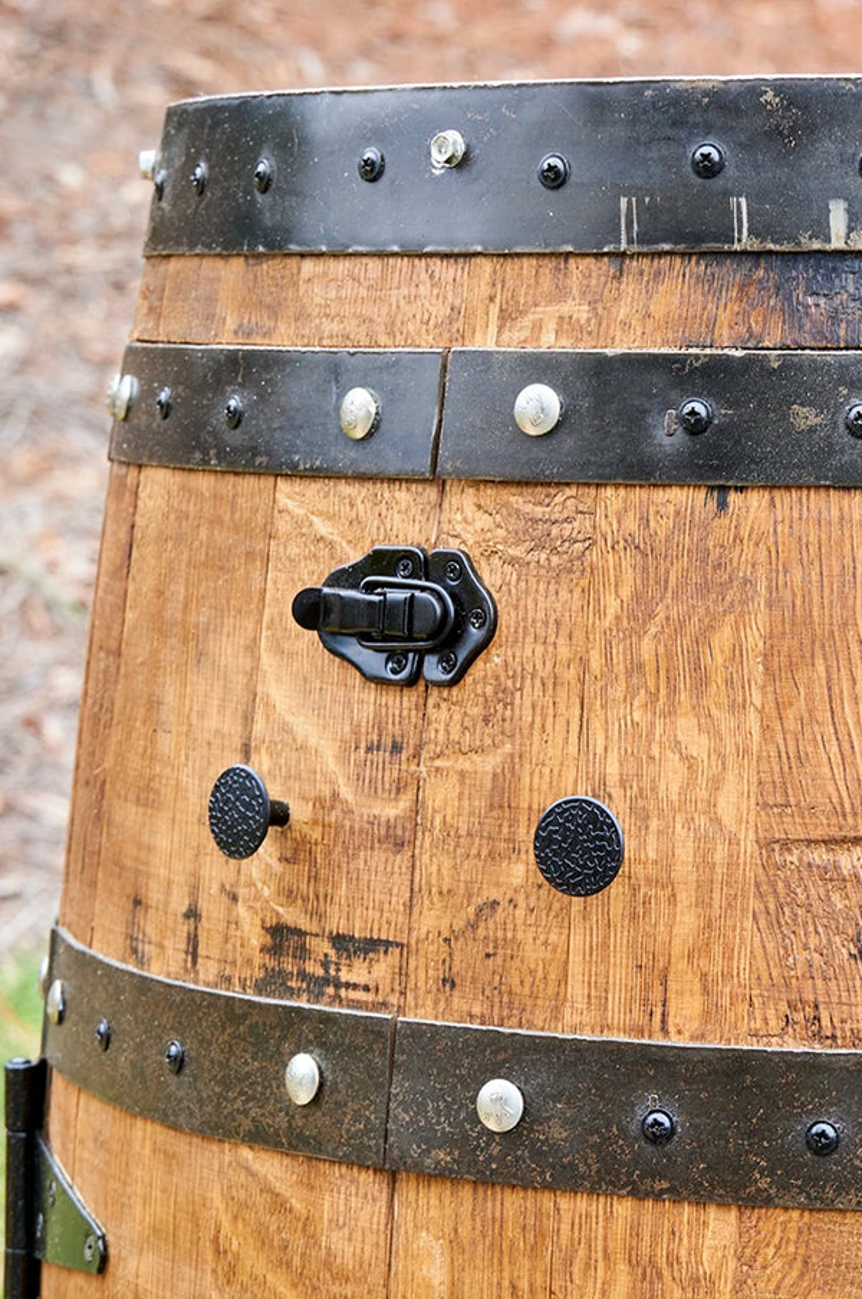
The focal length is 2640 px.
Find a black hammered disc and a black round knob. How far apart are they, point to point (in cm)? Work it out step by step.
Black hammered disc: at (578, 847), depth ≈ 87.4 cm
Black round knob: at (243, 812), depth ≈ 91.6 cm
Gap across the image ≈ 11.4 cm
Depth gap = 91.6 - 87.4 = 4.2 cm
Total distance = sqrt(gap across the image^2 + depth gap^2) = sqrt(11.4^2 + 4.2^2) = 12.1 cm
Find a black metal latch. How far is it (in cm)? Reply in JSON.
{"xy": [402, 614], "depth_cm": 89.6}
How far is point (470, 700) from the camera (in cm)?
89.8
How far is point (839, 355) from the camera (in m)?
0.873
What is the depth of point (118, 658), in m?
0.999
